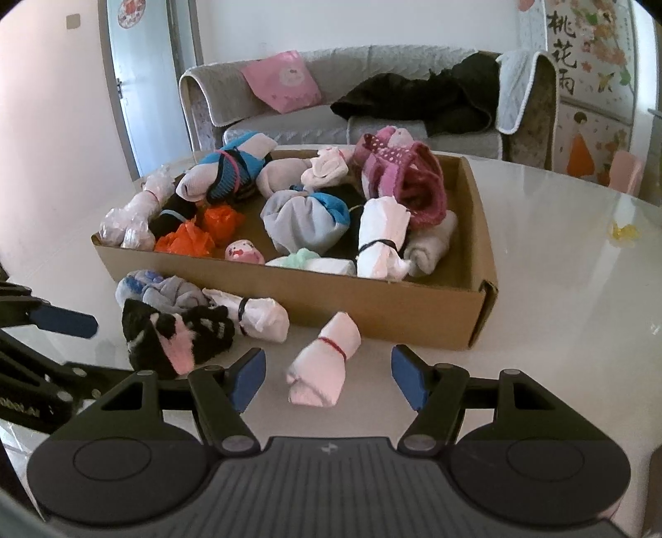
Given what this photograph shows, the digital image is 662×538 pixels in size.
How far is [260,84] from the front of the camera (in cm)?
129.3

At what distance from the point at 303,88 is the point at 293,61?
184mm

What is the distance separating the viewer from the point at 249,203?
0.303m

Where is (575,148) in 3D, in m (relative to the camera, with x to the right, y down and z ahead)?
(1.066, -0.581, 0.917)

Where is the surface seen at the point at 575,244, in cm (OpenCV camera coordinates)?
(25.3, -3.9, 23.9)

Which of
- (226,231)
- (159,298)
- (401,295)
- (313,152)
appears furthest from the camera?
(313,152)

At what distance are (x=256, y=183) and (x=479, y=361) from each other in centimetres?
24.3

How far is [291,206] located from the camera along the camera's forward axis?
21.5cm

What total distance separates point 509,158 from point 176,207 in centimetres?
111.5

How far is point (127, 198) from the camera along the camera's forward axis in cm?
46.3

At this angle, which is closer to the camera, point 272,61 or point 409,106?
point 409,106

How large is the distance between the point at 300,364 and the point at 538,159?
1198 millimetres

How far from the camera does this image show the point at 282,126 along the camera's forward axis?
3.847 ft

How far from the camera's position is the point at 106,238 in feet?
0.730

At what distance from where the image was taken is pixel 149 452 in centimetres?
4.7

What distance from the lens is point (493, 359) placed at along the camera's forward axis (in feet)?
0.520

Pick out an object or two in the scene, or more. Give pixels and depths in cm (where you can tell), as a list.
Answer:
- red band [332,345]
- cardboard box [372,306]: 15.9 cm
- table [559,257]: 22.6 cm

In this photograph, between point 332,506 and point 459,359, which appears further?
point 459,359
